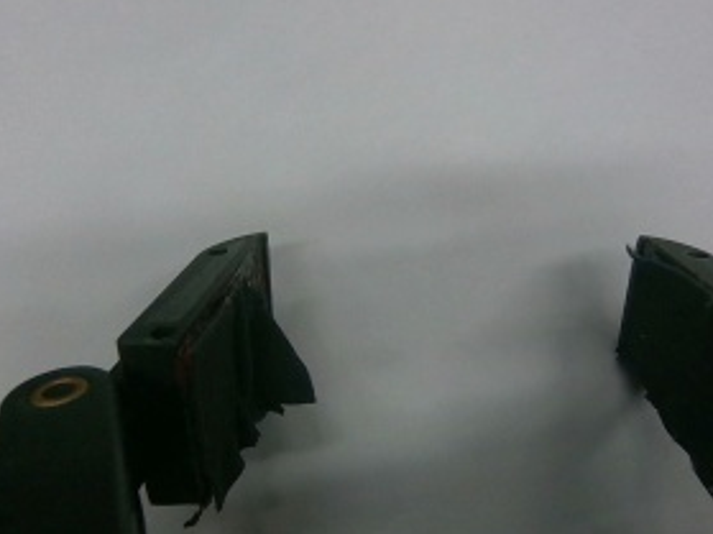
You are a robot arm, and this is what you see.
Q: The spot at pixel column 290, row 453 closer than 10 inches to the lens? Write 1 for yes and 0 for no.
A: 1
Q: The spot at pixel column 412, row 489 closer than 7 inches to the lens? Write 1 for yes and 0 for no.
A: 1
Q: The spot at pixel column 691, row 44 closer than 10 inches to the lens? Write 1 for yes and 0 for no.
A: 1
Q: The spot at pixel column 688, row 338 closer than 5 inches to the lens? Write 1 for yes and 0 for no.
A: 1
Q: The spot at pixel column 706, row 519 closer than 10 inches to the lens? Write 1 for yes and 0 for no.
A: 1
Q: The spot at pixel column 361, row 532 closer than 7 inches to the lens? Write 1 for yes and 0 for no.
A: 1
